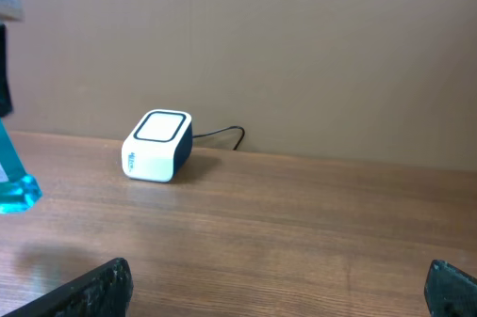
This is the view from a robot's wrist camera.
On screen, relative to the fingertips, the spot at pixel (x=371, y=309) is lower.
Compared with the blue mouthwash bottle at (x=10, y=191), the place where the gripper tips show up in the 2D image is lower.
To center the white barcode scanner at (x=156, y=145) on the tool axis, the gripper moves 0.200 m to the left and 0.110 m down.
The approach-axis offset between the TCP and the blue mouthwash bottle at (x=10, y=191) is 0.190 m.
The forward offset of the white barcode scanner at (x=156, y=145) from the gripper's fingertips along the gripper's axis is 0.387 m.
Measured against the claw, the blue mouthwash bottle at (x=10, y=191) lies left.
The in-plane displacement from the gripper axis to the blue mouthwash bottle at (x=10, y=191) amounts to 0.270 m to the left and 0.082 m down.
